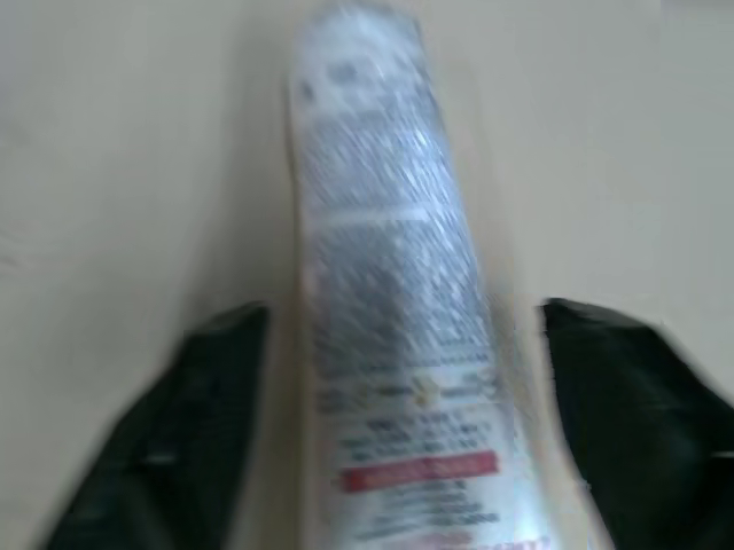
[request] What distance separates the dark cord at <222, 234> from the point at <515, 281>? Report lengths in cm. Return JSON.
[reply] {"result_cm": null}
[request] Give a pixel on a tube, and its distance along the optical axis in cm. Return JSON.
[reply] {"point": [383, 264], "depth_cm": 10.9}
